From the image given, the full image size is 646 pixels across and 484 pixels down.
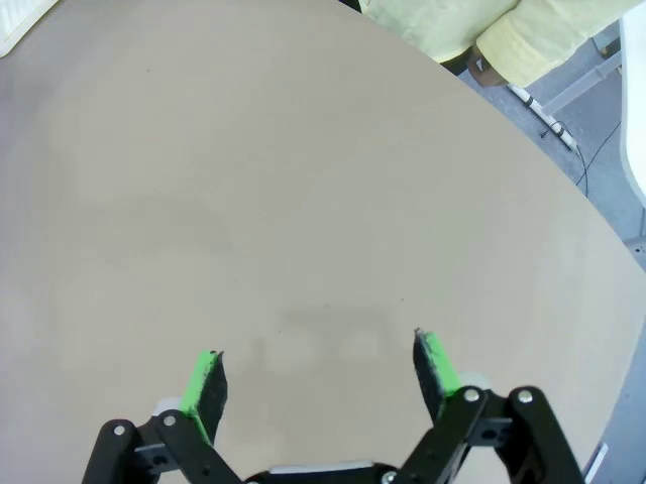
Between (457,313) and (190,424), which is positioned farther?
(457,313)

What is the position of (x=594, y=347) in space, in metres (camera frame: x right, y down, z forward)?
(0.304, 0.110, 0.311)

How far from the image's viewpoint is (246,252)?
263 mm

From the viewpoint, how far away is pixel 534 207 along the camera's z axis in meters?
0.315

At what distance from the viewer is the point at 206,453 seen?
0.250 feet

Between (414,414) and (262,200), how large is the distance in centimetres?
21.1

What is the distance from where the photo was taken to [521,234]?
307 mm

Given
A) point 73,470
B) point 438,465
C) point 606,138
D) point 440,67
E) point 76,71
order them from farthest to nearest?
point 606,138 → point 440,67 → point 76,71 → point 73,470 → point 438,465

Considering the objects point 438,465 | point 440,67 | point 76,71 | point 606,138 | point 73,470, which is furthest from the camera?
point 606,138

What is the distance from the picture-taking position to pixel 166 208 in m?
0.256

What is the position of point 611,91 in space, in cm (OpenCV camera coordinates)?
(165.1, -90.6, 143.1)

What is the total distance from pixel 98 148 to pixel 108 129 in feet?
0.061

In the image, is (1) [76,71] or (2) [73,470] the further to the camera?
(1) [76,71]

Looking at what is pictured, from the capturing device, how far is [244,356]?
252mm

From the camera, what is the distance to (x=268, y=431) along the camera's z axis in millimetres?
247

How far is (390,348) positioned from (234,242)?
14.5 cm

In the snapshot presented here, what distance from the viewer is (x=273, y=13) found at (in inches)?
11.60

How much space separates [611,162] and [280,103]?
1.803 m

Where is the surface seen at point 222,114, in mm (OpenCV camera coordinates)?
(-82, -111, 273)

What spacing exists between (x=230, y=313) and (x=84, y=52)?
29.0 centimetres

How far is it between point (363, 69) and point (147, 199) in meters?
0.220

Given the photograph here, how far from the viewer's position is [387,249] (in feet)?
0.923

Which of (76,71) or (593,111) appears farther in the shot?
(593,111)
